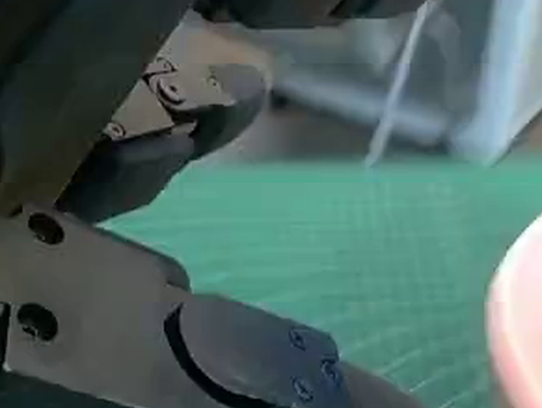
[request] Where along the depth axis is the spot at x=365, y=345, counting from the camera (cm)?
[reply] Somewhere near 38.4 centimeters.
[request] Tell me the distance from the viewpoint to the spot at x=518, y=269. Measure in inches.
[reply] About 11.0 inches.
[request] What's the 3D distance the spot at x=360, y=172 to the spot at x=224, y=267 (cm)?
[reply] roughly 12.9 centimeters
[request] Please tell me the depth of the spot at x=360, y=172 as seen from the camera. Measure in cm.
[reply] It's 50.9 centimeters away.
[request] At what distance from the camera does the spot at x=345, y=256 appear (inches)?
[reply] The camera is 17.3 inches from the spot at x=345, y=256.
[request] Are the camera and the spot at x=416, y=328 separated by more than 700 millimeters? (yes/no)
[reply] No
